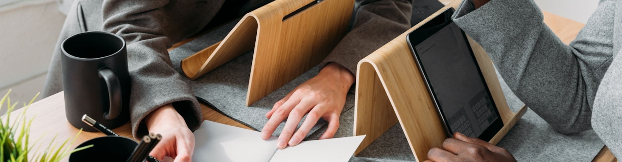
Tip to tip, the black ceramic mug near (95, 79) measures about 13 centimeters.
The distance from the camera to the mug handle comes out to 81 centimeters.
